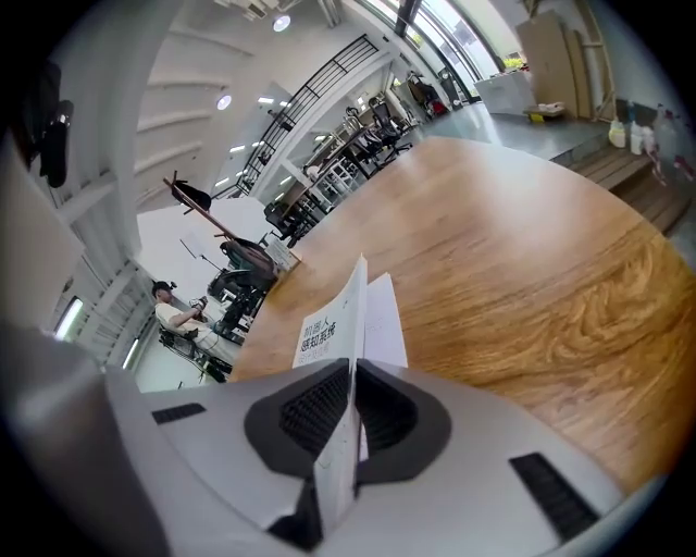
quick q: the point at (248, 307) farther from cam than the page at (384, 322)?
yes
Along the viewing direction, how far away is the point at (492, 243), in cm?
13.6 cm
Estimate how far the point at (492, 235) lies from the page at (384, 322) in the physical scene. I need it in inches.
6.0 in
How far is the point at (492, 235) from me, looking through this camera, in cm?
14.0 cm
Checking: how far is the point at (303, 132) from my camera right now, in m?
3.850 m
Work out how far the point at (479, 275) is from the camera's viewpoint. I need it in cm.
13.1 cm
